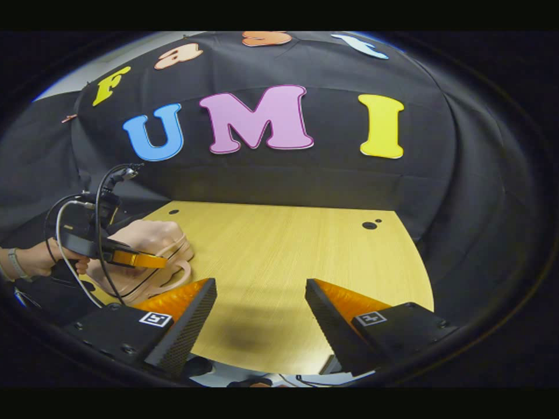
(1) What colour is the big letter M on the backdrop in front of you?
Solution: The letter M is pinkish purple.
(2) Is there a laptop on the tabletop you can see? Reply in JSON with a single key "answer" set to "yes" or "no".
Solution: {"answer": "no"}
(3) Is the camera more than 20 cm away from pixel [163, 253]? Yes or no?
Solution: Yes.
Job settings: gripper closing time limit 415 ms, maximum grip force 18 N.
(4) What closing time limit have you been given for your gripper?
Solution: 415 ms
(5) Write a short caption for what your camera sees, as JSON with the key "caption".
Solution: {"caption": "A hand-held gripper reaches over a soft beige item on a wooden table, in front of a black cloth with colourful letters."}
